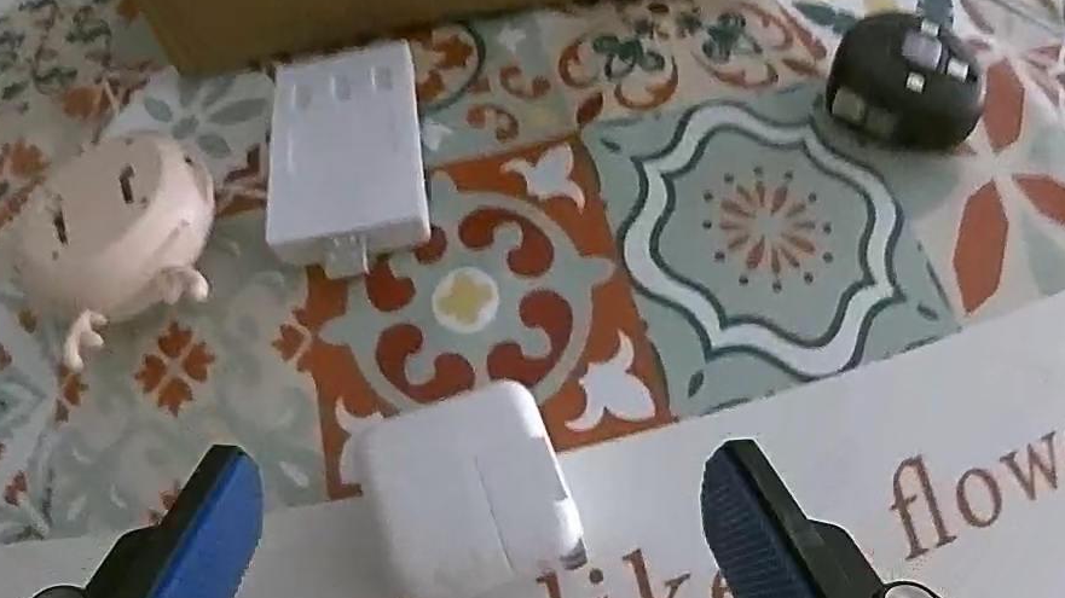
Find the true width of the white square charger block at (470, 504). To fit around the white square charger block at (470, 504), the fingers should spread 4.2 centimetres.
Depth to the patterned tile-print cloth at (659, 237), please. The patterned tile-print cloth at (659, 237) is at a depth of 21.5 centimetres.
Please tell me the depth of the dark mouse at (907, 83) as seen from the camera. The dark mouse at (907, 83) appears at a camera distance of 20.0 centimetres.
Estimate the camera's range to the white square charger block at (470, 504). The white square charger block at (470, 504) appears at a camera distance of 15.5 centimetres.
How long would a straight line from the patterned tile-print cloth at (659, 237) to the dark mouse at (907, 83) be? A straight line from the patterned tile-print cloth at (659, 237) to the dark mouse at (907, 83) would be 9.5 centimetres long.
